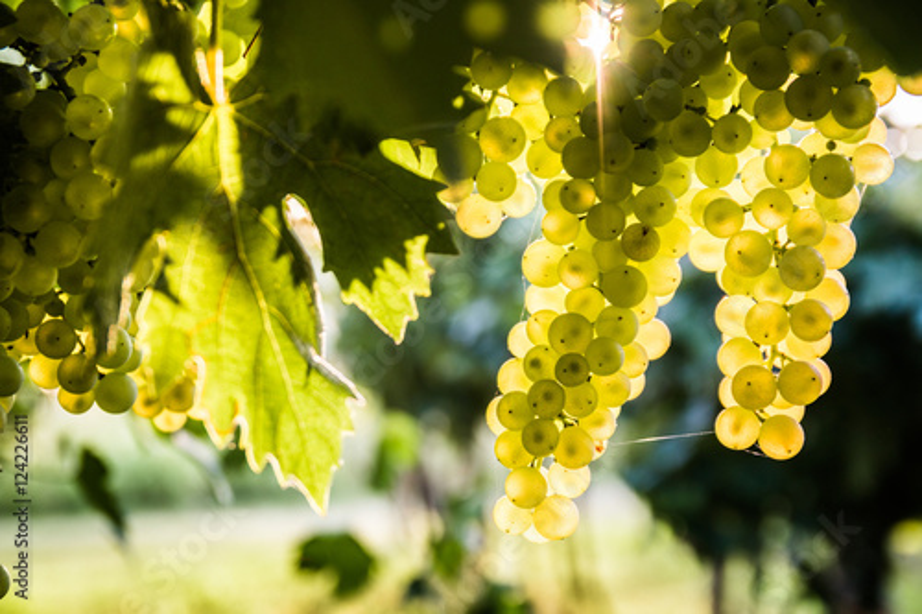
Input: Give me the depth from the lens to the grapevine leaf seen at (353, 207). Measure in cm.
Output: Roughly 39 cm.
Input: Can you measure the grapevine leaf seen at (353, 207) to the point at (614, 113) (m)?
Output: Roughly 0.09 m.
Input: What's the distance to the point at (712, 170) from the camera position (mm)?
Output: Roughly 359 mm.
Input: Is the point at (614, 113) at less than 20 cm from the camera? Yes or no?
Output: No.
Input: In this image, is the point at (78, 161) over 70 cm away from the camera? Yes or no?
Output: No.
